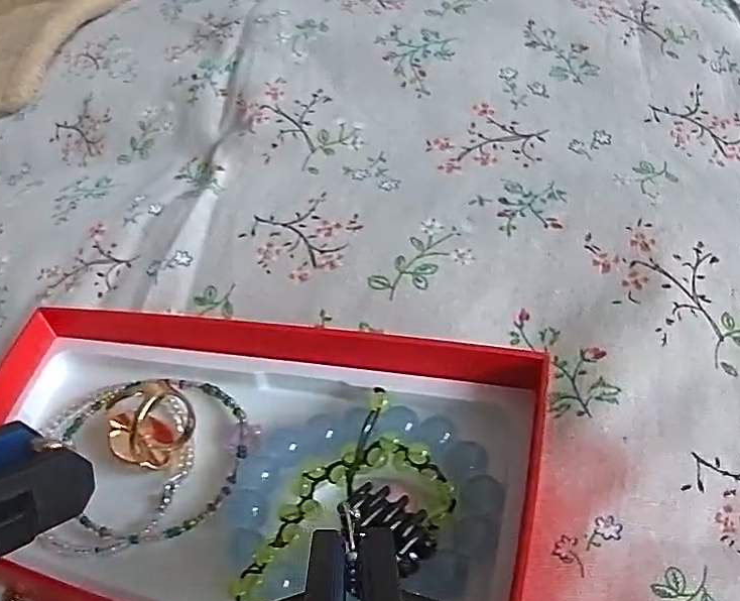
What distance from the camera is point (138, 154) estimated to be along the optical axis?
374mm

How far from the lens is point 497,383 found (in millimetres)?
173

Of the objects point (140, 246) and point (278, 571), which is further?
point (140, 246)

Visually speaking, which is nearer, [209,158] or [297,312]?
[297,312]

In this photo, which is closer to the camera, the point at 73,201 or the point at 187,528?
the point at 187,528

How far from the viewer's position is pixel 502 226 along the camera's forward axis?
0.268 metres

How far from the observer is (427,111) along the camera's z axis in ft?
1.067

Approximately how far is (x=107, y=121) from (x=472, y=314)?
289mm

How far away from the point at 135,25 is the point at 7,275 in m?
0.245

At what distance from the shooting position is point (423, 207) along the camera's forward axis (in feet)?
0.934

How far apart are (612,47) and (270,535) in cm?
31.7

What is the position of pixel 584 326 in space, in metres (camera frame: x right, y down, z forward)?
(0.082, 0.008, 0.228)

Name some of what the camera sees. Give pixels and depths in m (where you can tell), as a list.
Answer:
- red jewelry box [273,346]: 0.189 m
- small earring [346,517]
- bed [727,215]: 0.249 m

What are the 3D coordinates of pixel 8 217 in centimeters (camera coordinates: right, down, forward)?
(-23.0, -6.1, 34.8)

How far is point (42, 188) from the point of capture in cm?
37.1

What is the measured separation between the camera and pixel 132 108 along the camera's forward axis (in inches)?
14.95

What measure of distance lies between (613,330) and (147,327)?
169mm

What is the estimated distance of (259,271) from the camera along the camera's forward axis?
10.91 inches
